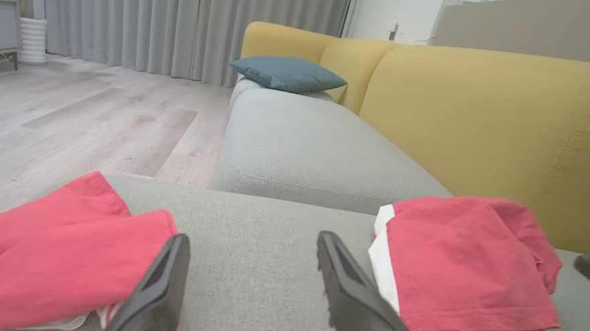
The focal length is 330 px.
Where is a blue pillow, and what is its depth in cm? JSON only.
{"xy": [291, 74], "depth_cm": 165.6}
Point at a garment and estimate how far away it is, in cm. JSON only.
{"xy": [48, 263], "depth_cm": 21.2}
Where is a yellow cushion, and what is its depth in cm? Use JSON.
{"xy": [546, 131], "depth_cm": 61.4}
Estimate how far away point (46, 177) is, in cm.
116.3
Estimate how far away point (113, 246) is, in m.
0.234
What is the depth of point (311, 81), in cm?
169.4
